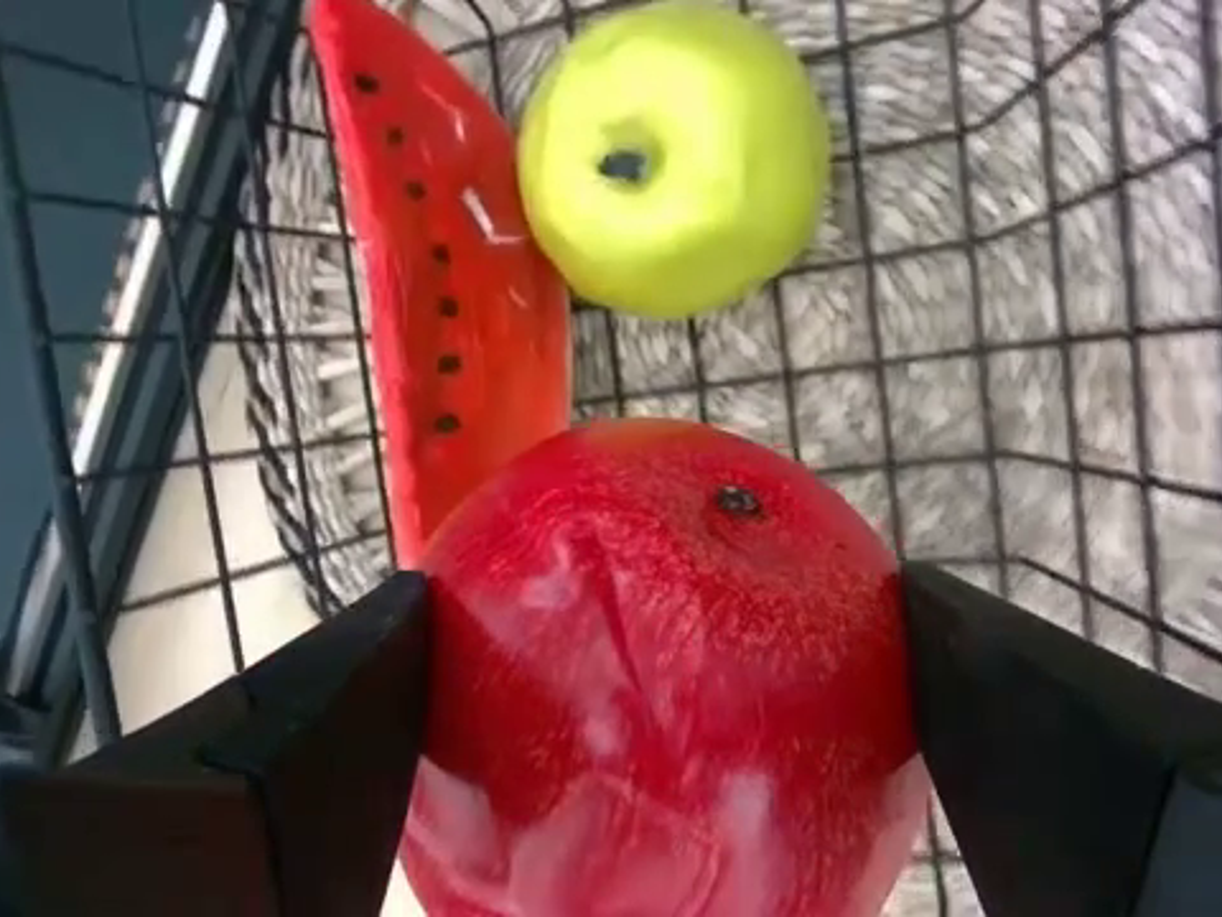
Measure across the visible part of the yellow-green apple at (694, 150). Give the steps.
Real span ≈ 7.1 cm
Edge pixels: (525, 207), (820, 109)
Span in the image = √((820 − 525)² + (207 − 109)²) = 311 px
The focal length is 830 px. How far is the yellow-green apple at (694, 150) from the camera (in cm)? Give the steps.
Depth = focal length × real span ÷ span in the image = 830 × 7.1 ÷ 311 = 18.9 cm
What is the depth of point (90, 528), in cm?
31.2
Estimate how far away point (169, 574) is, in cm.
32.3
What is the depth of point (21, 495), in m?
0.339
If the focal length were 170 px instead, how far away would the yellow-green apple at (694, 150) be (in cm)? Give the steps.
Depth = focal length × real span ÷ span in the image = 170 × 7.1 ÷ 311 = 3.9 cm
